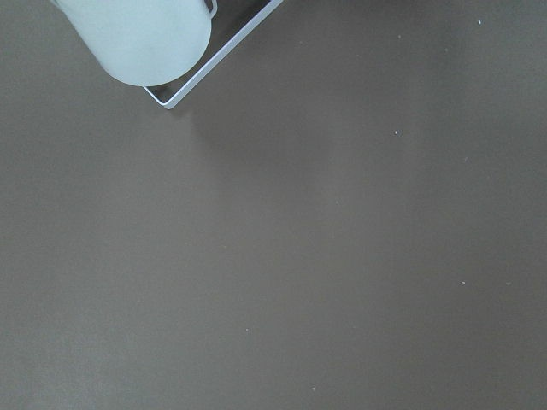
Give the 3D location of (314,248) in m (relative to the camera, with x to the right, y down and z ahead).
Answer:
(0.033, 0.034, 0.324)

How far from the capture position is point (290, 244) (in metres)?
0.325

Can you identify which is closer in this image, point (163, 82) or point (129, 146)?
point (163, 82)

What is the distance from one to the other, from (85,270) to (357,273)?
22.6 cm

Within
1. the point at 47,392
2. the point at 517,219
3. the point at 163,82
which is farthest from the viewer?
the point at 47,392

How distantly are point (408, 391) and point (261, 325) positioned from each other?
0.430 feet

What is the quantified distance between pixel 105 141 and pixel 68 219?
0.239 ft

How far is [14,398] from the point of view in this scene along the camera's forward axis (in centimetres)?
33.9

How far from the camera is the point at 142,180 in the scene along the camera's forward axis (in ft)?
1.080

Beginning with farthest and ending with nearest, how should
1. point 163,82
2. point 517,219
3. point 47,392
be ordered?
point 47,392 > point 517,219 > point 163,82

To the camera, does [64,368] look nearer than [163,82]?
No

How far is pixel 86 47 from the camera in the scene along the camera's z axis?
32.9cm

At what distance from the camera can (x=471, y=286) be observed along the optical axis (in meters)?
0.320

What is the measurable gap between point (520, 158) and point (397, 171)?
97 millimetres

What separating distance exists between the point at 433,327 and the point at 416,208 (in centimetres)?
9.7

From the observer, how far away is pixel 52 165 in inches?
13.07

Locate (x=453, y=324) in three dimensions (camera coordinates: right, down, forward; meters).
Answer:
(0.145, 0.095, 0.321)

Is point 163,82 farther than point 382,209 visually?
No

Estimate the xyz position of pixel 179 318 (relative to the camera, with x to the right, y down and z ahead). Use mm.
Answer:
(-78, 92, 330)

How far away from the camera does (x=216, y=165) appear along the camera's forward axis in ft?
1.070

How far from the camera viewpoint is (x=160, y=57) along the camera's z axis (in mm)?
221

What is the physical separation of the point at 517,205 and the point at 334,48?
19.3 centimetres

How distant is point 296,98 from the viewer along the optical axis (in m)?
0.322
